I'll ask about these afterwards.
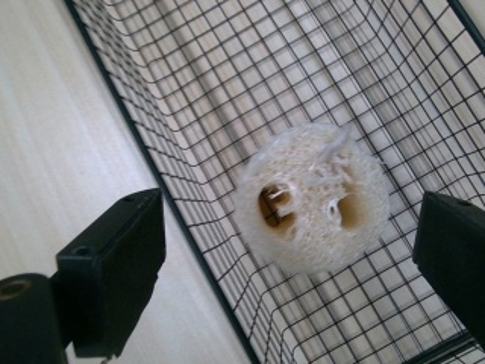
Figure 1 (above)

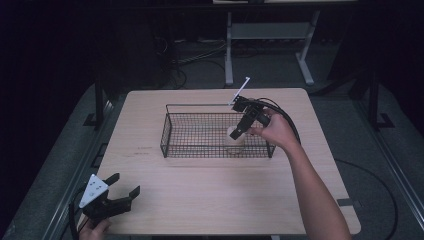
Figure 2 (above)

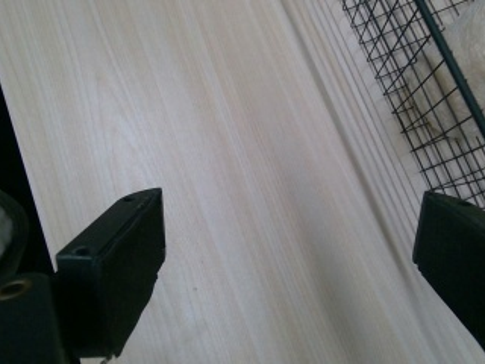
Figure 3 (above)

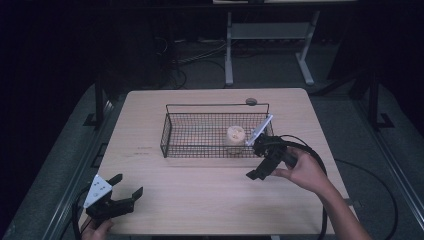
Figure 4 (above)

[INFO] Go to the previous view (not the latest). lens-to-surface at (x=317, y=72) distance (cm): 22
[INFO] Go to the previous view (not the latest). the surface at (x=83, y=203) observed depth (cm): 22
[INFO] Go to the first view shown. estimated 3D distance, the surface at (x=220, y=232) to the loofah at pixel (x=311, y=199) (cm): 10
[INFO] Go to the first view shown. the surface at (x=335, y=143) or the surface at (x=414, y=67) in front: surface at (x=335, y=143)
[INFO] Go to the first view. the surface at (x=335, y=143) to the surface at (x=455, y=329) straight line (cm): 16
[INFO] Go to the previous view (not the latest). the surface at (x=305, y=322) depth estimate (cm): 20
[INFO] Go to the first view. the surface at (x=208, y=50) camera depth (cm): 23
